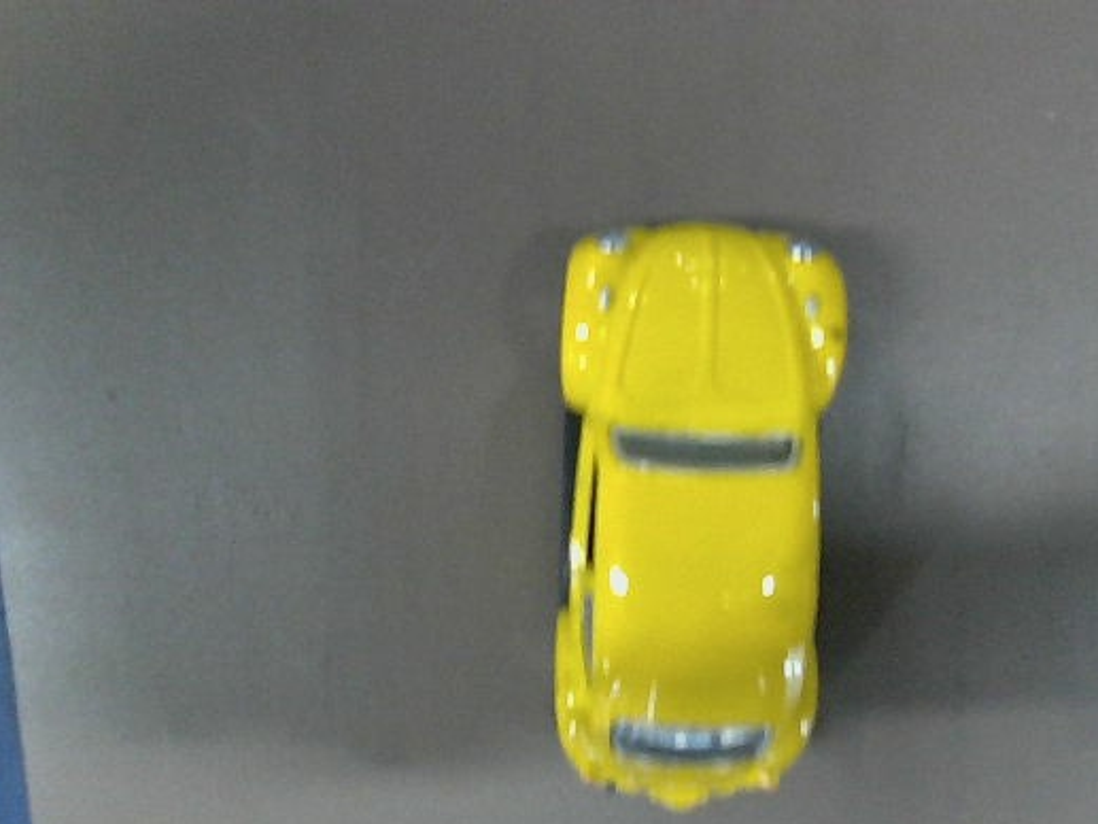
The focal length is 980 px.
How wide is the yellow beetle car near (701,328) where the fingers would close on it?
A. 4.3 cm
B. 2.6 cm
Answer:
A
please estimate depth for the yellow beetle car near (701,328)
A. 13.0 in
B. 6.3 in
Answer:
B
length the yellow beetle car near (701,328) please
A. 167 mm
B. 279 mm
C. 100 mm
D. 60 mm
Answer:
C
